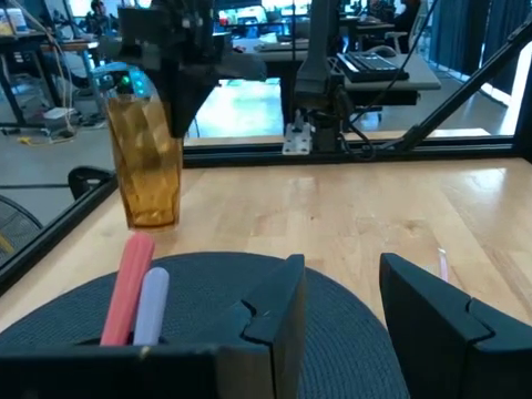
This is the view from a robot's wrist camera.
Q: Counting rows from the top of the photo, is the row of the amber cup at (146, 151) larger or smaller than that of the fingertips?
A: Smaller.
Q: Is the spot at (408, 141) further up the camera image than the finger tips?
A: Yes.
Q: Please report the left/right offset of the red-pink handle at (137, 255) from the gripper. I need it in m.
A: Left 0.126 m.
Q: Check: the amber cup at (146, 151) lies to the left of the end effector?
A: Yes.
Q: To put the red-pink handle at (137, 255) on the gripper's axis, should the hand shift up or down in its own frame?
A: Down.
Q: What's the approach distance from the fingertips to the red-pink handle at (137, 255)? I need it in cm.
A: About 12.1 cm.
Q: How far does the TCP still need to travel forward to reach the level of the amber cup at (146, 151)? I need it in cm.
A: About 29.3 cm.
